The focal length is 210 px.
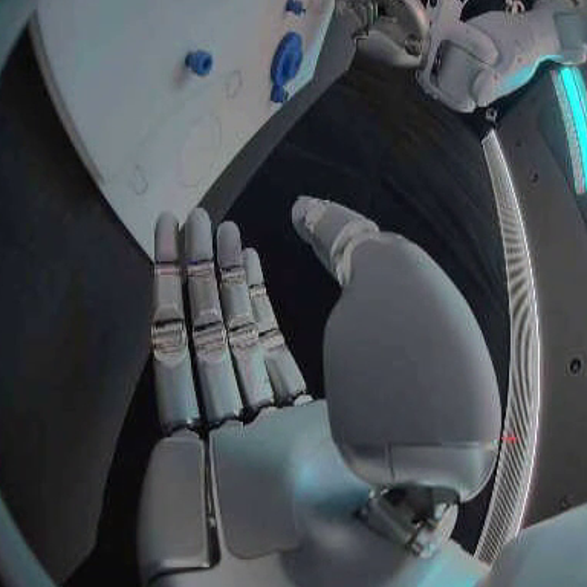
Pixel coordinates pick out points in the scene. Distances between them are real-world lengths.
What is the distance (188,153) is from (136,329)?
178mm

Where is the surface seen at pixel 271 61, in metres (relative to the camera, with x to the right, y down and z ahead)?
(-0.033, -0.219, 0.184)

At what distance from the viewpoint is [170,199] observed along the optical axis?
6.70 inches

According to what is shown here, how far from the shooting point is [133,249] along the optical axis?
0.16m

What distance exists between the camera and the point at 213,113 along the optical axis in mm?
159

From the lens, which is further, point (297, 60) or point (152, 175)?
point (297, 60)

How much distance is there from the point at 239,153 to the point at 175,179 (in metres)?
0.13

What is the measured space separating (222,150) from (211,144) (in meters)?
0.03

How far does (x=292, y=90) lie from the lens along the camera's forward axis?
289 millimetres

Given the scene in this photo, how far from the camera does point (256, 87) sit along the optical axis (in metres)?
0.19

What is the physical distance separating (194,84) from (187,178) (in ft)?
0.25

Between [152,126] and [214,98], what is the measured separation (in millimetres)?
70

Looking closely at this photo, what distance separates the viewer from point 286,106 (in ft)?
1.06

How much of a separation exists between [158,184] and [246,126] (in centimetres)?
14.4

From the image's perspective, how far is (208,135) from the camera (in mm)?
173

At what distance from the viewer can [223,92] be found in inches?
6.02

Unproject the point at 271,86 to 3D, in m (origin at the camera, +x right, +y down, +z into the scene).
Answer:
(-0.036, -0.223, 0.222)

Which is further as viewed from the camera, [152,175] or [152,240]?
[152,240]

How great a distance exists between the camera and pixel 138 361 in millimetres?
240

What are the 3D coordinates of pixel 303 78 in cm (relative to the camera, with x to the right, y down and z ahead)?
(1.1, -31.8, 29.9)

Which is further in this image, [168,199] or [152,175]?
[168,199]
